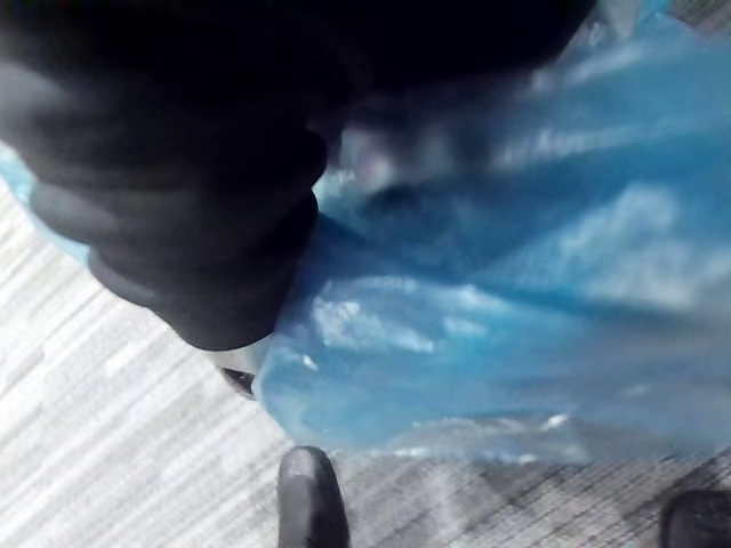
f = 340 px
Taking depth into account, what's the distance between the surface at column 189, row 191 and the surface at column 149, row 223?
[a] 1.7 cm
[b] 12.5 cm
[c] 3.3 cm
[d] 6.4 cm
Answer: [a] 1.7 cm
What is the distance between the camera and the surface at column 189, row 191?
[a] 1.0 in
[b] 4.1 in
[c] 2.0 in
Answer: [b] 4.1 in
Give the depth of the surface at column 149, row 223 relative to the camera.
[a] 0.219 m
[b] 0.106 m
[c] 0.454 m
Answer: [b] 0.106 m
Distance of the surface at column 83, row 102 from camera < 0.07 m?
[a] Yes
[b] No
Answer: [b] No
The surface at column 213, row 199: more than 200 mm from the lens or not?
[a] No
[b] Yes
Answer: [a] No
